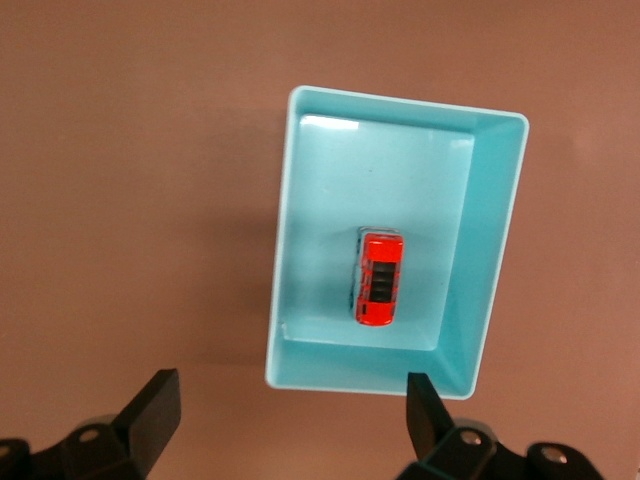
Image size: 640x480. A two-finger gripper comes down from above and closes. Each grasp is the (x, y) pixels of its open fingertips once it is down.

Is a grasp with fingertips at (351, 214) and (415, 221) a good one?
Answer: No

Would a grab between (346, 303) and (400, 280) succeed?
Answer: Yes

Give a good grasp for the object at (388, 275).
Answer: [[348, 272], [401, 277]]

